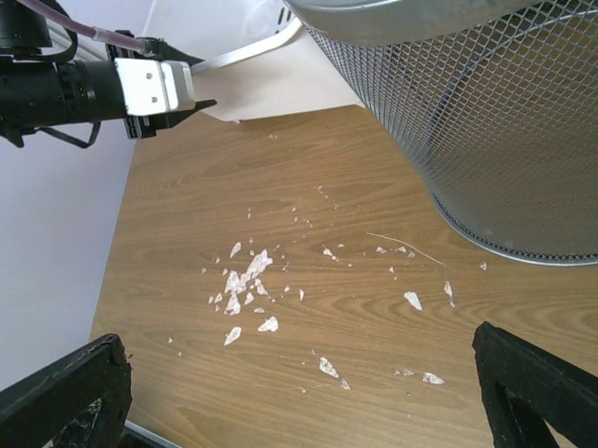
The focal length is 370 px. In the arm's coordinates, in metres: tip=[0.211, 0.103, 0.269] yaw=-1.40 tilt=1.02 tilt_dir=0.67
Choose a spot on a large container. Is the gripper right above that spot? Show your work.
Large container: at (482, 86)
Spot straight below the gripper: (506, 362)
Gap right in the picture ~ 0.051 m (measured parallel to the ground, though from here the point appears left of the landing spot)
Gap up in the picture ~ 0.087 m
Picture right, in the arm's axes = (cos(yaw), sin(yaw)) = (cos(-1.40), sin(-1.40)) = (0.170, -0.985)
Picture up, in the arm's axes = (-sin(yaw), cos(yaw)) = (0.985, 0.170)
Move = gap right * picture right + gap up * picture up = 0.051 * (0.170, -0.985) + 0.087 * (0.985, 0.170) = (0.094, -0.035) m
Target = tip + move = (0.211, 0.103) + (0.094, -0.035) = (0.305, 0.068) m
Distance to move = sqrt(0.094**2 + (-0.035)**2) = 0.100 m
Lined up (within 0.02 m)? 0.100 >= 0.02, so no
